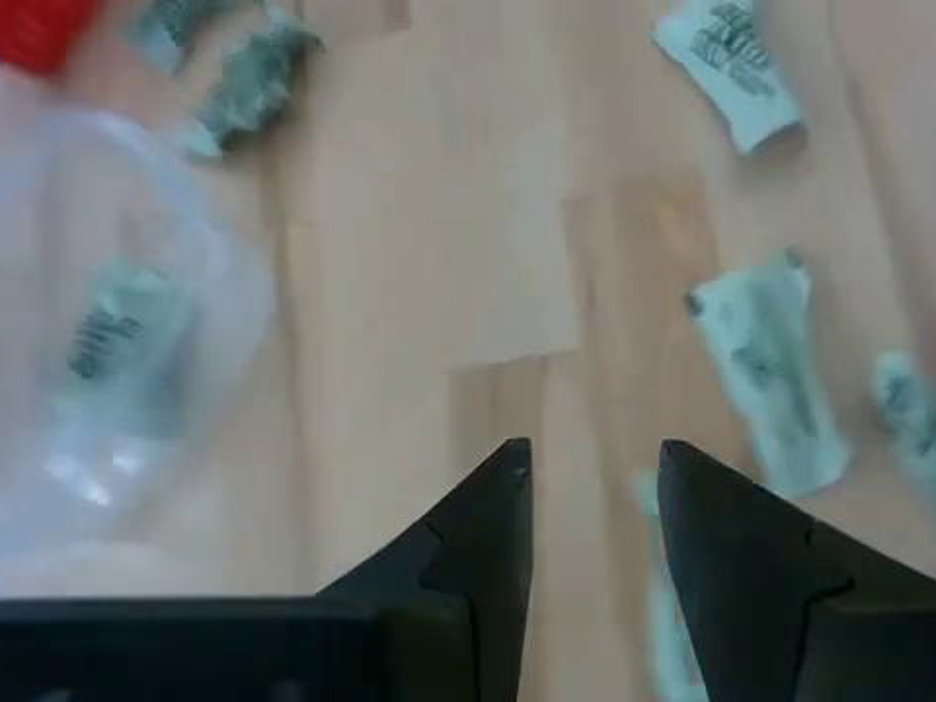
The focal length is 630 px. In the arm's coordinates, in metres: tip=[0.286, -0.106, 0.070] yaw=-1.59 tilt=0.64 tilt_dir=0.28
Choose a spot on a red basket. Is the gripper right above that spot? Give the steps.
Red basket: pixel (24, 36)
Where the gripper would land: (632, 487)
Error right in the image ~ -0.241 m
Error up in the image ~ 0.185 m
Image right, in the arm's axes = (cos(yaw), sin(yaw)) = (cos(-1.59), sin(-1.59)) = (-0.019, -1.000)
Image up, in the arm's axes = (-sin(yaw), cos(yaw)) = (1.000, -0.019)
Move = error right * image right + error up * image up = -0.241 * (-0.019, -1.000) + 0.185 * (1.000, -0.019) = (0.190, 0.237) m
Goal = tip + move = (0.286, -0.106) + (0.190, 0.237) = (0.476, 0.131) m
Distance to move = sqrt(0.190**2 + 0.237**2) = 0.304 m
Lined up (within 0.02 m)? 0.304 >= 0.02, so no
